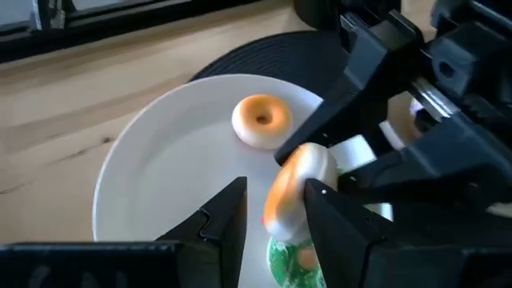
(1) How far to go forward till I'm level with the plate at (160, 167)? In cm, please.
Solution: ~8.2 centimetres
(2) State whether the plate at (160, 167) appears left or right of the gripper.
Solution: Left
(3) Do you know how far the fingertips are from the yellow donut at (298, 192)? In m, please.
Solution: ~0.009 metres
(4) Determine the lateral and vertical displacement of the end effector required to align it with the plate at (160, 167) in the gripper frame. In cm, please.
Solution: 8.4 centimetres to the left, 2.6 centimetres down
